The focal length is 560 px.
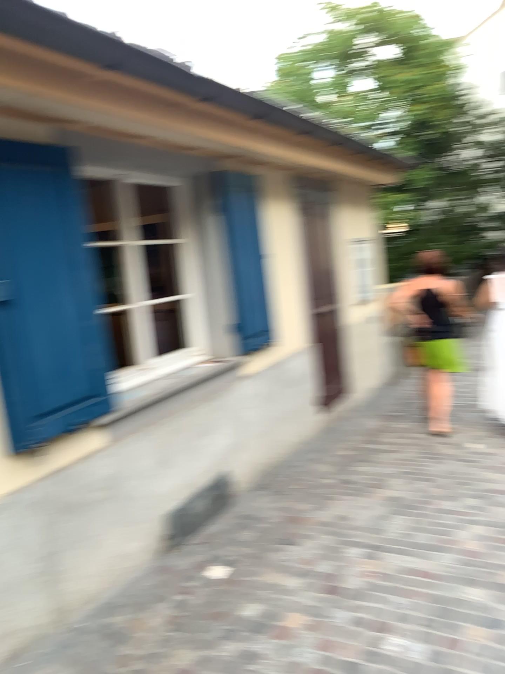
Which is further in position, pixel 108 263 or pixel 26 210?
pixel 108 263

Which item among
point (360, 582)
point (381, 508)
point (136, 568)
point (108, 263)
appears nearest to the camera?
point (360, 582)

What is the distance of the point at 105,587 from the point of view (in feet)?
8.89

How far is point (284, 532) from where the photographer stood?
3.31 meters

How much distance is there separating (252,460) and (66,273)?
7.18 ft

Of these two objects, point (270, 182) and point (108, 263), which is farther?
point (270, 182)

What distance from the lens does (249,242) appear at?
4180 millimetres

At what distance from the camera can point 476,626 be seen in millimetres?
2314

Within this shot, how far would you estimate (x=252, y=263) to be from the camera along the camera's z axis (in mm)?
4184

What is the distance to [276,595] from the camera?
8.70ft

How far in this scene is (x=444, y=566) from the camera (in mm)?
2809

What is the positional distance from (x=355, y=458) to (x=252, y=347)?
1288 millimetres

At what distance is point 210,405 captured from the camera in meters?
3.65

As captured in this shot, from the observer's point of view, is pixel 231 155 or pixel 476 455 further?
pixel 476 455

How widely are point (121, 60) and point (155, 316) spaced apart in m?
1.68

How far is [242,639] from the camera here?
2.35 metres

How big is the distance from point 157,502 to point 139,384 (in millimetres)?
664

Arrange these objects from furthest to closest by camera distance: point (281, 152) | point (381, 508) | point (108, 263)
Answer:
point (281, 152) > point (381, 508) > point (108, 263)

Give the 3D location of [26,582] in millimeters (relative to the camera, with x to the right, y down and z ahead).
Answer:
(-933, 1012, 2305)

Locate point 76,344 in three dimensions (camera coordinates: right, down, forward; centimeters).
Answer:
(-81, 5, 257)

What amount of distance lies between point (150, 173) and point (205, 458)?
5.88ft

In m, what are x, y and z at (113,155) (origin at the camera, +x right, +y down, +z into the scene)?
(-0.74, -0.95, 2.96)

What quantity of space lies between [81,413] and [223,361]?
1.43m
